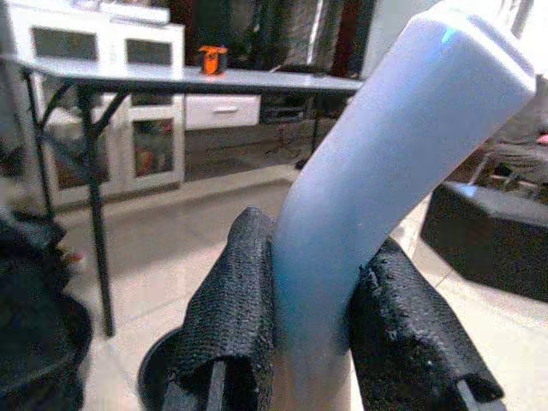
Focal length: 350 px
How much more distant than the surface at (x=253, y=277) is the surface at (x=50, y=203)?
1.078 metres
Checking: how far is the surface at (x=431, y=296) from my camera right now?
0.065 metres
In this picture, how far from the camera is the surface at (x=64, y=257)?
1.030 metres
